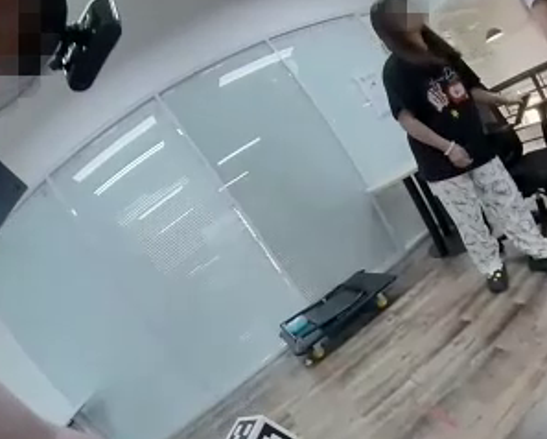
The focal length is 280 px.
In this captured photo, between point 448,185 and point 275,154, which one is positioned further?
point 275,154

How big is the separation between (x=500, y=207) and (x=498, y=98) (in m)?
0.752

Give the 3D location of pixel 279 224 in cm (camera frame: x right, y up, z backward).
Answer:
(4.6, -3.5, -237.3)

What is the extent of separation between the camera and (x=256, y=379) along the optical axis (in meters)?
2.011

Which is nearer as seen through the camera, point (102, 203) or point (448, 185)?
point (448, 185)

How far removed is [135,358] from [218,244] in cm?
118.8

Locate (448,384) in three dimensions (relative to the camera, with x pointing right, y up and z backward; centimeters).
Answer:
(72.2, -62.1, -86.2)

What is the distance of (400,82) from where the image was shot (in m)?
1.289

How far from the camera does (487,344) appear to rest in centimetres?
93.3

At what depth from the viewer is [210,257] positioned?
7.335 ft

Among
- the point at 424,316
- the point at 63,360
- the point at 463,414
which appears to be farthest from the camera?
the point at 63,360

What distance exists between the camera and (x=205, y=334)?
2.113 meters

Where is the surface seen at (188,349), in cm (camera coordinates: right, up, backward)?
(-72.2, -102.9, -206.9)

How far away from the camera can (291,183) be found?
2.451 meters

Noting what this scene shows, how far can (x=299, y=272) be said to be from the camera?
233.7cm

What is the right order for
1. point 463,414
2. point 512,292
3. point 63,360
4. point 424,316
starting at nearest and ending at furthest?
point 463,414, point 512,292, point 424,316, point 63,360

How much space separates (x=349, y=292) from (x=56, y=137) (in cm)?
280.3

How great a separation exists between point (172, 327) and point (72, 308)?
2.885 ft

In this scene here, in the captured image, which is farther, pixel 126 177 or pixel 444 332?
pixel 126 177

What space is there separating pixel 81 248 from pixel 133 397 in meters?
1.337

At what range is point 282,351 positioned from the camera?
219.5cm

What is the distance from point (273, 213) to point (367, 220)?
0.868 metres

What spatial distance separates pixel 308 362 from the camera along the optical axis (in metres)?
1.770
